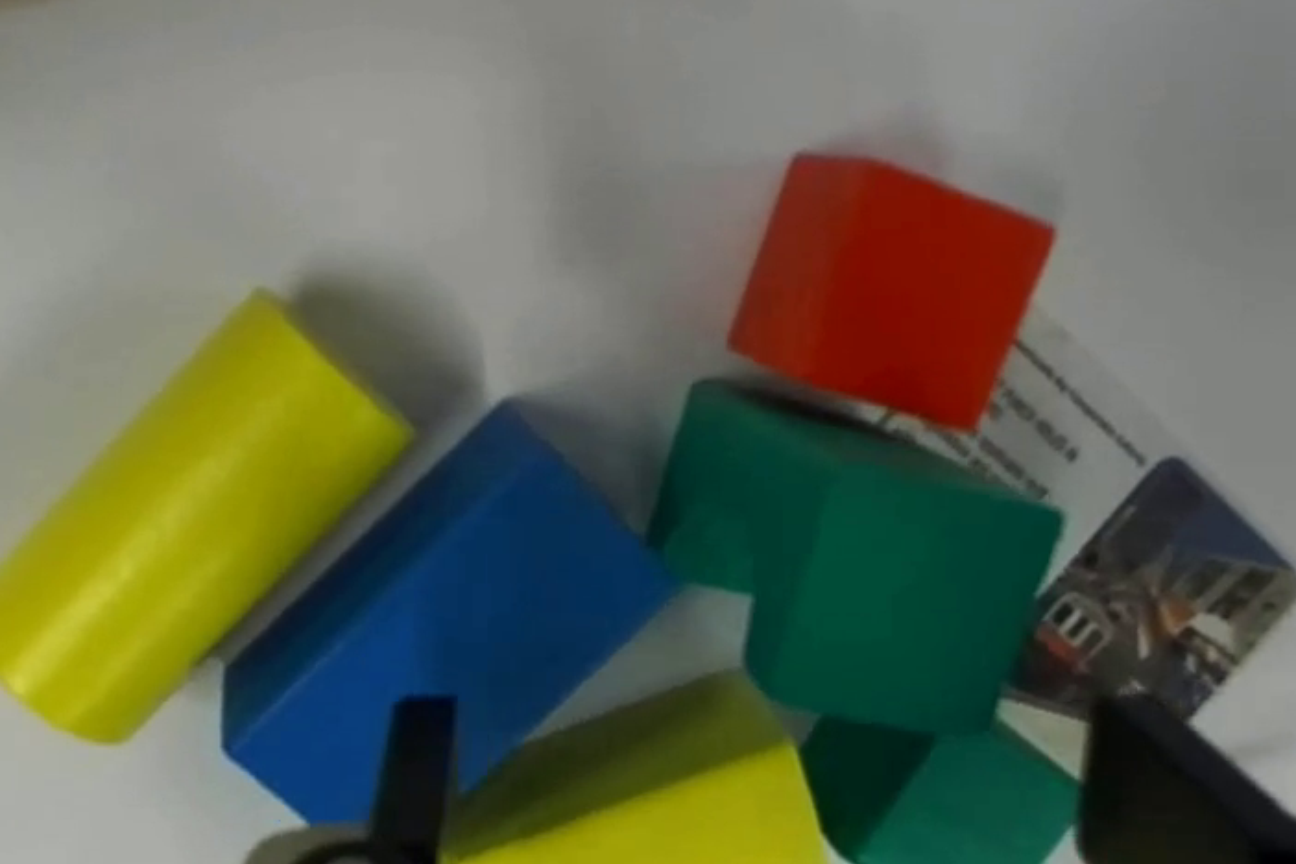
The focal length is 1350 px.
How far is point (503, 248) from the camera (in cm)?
19.5
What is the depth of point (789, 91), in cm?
19.5
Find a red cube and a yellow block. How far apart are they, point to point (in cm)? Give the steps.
Red cube: pixel (898, 266), depth ≈ 17.6 cm
Yellow block: pixel (259, 445), depth ≈ 16.8 cm
Gap in the image plane ≈ 8.5 cm
Depth gap = 17.6 - 16.8 = 0.8 cm
Total distance = sqrt(gap in the image plane^2 + depth gap^2) = sqrt(8.5^2 + 0.8^2) = 8.5 cm
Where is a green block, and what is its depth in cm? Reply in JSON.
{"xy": [881, 552], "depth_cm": 15.4}
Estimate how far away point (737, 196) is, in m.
0.198
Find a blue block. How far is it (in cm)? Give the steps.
Position in the image: (480, 602)
Opposite edges: (280, 797), (595, 491)
Apparent size = sqrt((595 - 280)^2 + (797 - 491)^2) = 439 px
Actual size ≈ 5.8 cm
Depth = focal length * actual size / apparent size = 1350 * 5.8 / 439 = 17.8 cm
